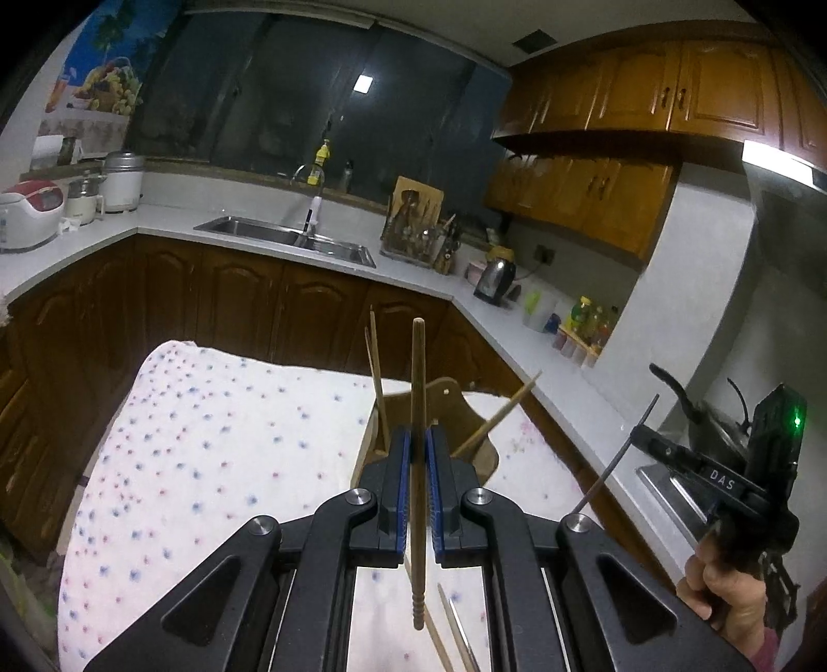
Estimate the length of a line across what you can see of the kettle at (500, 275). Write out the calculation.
Physical span: about 15.0 cm
Edges: (483, 269), (513, 280)
Span in the image = sqrt((513 - 483)^2 + (280 - 269)^2) = 32 px
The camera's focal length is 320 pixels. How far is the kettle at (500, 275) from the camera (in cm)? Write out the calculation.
Depth = focal length * physical span / span in the image = 320 * 15.0 / 32 = 150.0 cm
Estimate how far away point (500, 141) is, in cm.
155.6
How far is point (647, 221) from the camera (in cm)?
78.2
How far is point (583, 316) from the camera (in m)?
1.28
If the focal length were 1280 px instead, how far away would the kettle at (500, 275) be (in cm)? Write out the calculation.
Depth = focal length * physical span / span in the image = 1280 * 15.0 / 32 = 600.0 cm
